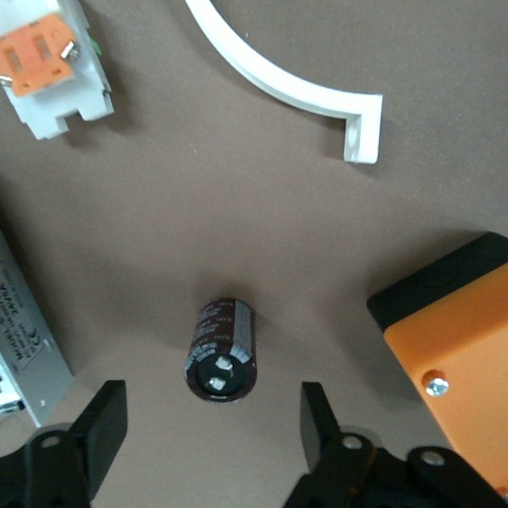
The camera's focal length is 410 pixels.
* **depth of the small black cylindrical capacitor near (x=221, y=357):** 16.2 cm
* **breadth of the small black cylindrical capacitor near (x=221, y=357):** 2.6 cm
